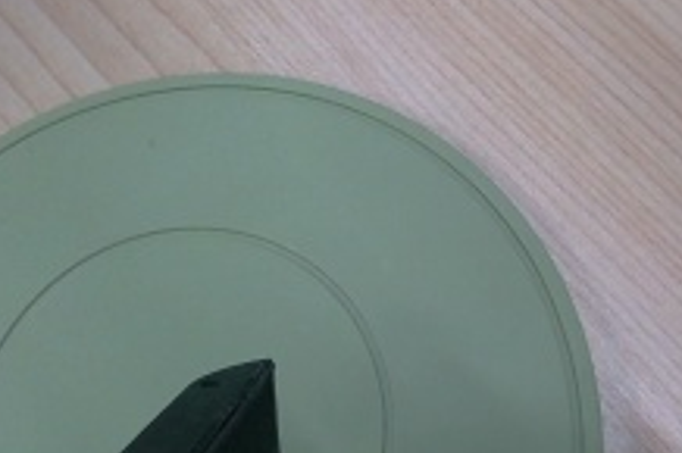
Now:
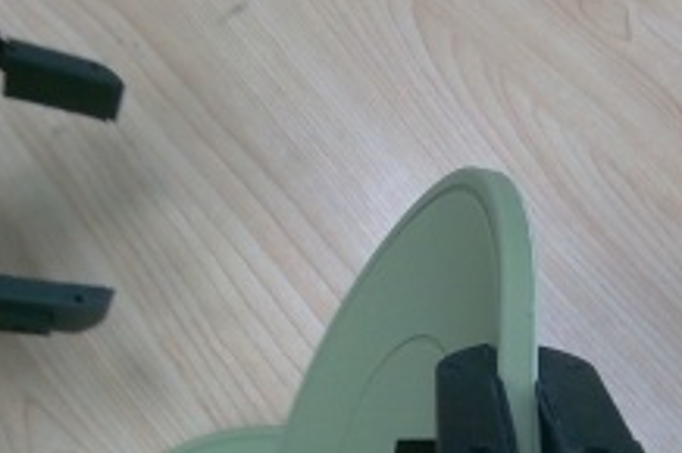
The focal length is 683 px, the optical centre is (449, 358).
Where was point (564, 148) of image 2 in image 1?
out of view
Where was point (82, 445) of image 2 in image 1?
out of view
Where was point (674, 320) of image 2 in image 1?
[638, 39]
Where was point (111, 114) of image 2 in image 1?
out of view
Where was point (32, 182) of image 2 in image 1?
out of view
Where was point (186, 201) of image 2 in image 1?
out of view
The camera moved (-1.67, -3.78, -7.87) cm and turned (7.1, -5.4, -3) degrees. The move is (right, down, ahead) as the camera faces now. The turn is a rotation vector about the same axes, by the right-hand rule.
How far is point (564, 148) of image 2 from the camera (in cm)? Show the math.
Same point in image 1: out of view, so can't triangulate
Depth ≈ 26.9 cm
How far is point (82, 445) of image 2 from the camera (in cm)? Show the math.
Same point in image 1: out of view, so can't triangulate
Depth ≈ 25.7 cm
